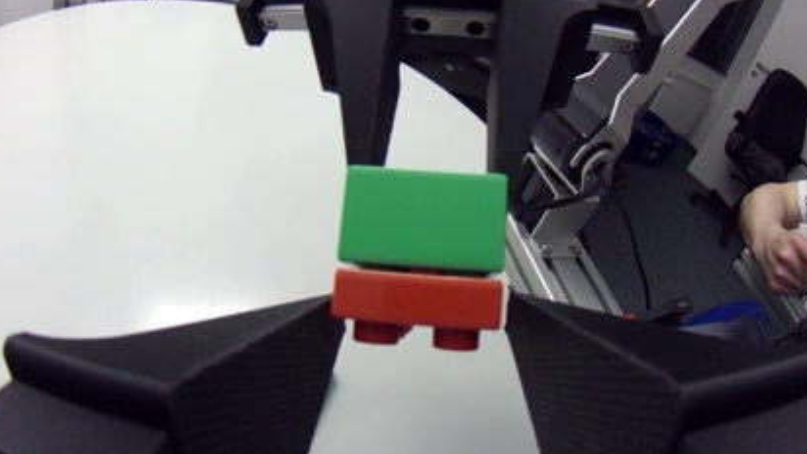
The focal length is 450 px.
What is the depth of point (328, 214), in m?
0.41
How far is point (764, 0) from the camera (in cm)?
242.6
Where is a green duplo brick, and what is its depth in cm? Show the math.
Position in the image: (424, 218)
Opposite edges: (343, 213), (501, 224)
Apparent size = √((501 − 343)² + (224 − 213)²) = 158 px
Physical size ≈ 3.0 cm
Depth = focal length × physical size / apparent size = 450 × 3.0 / 158 = 8.5 cm
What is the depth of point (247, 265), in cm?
33.4
